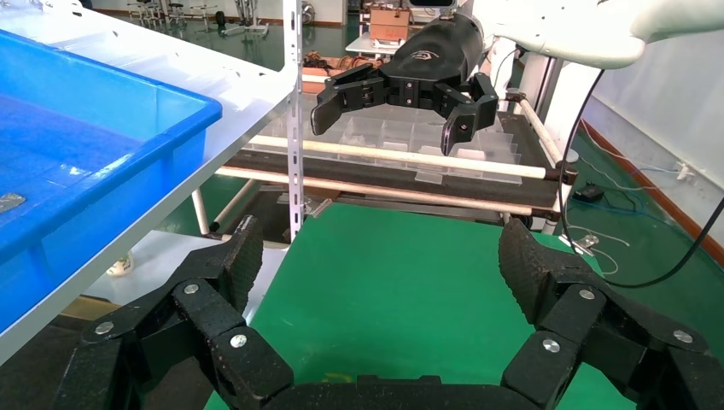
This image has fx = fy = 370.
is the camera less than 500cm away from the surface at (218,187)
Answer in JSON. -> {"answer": true}
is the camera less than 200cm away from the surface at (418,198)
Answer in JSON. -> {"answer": true}
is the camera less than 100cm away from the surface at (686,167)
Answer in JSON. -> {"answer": false}
